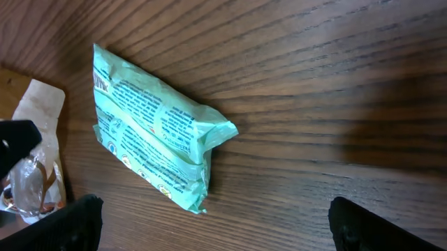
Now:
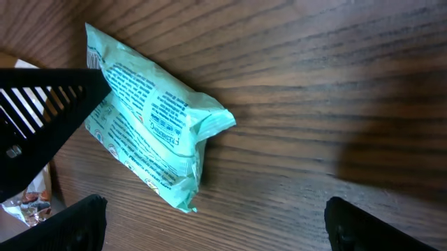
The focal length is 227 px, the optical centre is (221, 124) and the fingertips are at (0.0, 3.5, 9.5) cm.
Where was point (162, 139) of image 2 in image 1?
[175, 147]
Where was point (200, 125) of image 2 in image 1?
[206, 136]
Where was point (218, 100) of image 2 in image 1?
[220, 111]
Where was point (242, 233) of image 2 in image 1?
[247, 232]
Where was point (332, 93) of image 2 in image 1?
[321, 100]
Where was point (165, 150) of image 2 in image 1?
[176, 158]
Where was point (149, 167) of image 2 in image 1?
[161, 173]
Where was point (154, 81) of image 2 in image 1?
[161, 97]
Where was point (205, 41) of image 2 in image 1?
[203, 57]
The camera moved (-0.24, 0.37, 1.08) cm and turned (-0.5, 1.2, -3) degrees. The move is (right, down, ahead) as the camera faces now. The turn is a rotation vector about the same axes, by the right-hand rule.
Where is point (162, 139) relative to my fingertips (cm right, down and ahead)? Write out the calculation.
Same point in image 1: (175, 147)
Lens distortion: small
Without the rotation = (175, 147) rotated by (0.5, -1.2, 3) degrees = (169, 143)
Disparity in x = 169 - 162 = 7 px, too small to triangulate
Depth ≈ 12.3 cm
Right of the camera = (x - centre x) × depth / focal length = (162 - 221) × 12.3 / 227 = -3.2 cm
Down from the camera = (y - centre y) × depth / focal length = (139 - 124) × 12.3 / 227 = 0.8 cm
From the fingertips = (right, down, depth) - fingertips = (-3.2, 0.8, 12.3) - (0.0, 3.5, 9.5) = (-3.2, -2.7, 2.8) cm
Is that point where the fingertips would close? no
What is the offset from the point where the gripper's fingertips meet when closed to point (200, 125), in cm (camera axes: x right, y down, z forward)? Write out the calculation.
Same point in image 1: (206, 136)
Lens distortion: small
Without the rotation = (206, 136) rotated by (0.5, -1.2, 3) degrees = (201, 133)
Disparity in y = 133 - 125 = 8 px, too small to triangulate
Depth ≈ 10.7 cm
Right of the camera = (x - centre x) × depth / focal length = (200 - 221) × 10.7 / 227 = -1.0 cm
Down from the camera = (y - centre y) × depth / focal length = (125 - 124) × 10.7 / 227 = 0.0 cm
From the fingertips = (right, down, depth) - fingertips = (-1.0, 0.0, 10.7) - (0.0, 3.5, 9.5) = (-1.0, -3.5, 1.2) cm
Is that point where the fingertips would close? no
